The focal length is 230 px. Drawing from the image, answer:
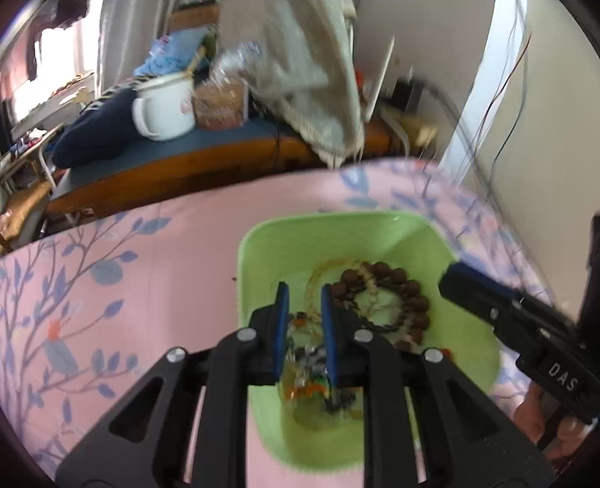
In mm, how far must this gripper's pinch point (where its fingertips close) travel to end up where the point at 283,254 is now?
60

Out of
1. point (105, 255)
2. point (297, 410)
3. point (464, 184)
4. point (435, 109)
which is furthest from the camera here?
point (464, 184)

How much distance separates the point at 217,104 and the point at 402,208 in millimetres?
293

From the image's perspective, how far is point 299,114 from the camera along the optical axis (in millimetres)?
292

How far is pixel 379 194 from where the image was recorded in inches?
12.06

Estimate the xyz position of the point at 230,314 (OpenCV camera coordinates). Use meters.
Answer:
(-0.059, 0.062, 0.173)

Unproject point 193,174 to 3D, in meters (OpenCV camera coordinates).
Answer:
(-0.145, -0.082, 0.274)

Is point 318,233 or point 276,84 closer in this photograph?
point 318,233

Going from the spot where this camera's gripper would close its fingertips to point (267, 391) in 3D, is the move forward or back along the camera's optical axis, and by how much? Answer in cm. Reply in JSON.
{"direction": "back", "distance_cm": 2.3}

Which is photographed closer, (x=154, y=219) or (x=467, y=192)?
(x=154, y=219)

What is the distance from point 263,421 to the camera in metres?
0.082

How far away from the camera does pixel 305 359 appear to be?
0.462 ft

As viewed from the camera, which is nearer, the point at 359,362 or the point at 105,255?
the point at 359,362

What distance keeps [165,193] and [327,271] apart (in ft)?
0.777

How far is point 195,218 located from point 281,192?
0.107m

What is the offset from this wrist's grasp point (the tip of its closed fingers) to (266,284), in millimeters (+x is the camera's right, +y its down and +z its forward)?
(-29, 2, 47)

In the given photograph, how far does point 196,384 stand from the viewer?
6.3cm

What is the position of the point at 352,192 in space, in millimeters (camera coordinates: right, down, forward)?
(65, -59, 298)

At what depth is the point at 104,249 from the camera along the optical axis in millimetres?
189

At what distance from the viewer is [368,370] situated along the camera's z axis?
0.061 meters

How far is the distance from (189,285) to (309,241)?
11.3 centimetres

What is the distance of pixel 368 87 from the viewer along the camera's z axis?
0.362 metres

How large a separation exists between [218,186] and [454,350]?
1.086 ft

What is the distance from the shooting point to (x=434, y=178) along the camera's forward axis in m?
0.358

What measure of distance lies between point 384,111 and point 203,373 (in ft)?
1.463

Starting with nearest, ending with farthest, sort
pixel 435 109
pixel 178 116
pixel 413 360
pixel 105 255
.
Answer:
pixel 413 360
pixel 105 255
pixel 178 116
pixel 435 109

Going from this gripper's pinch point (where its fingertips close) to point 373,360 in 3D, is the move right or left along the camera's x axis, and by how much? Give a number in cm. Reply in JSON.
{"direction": "right", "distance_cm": 2.2}
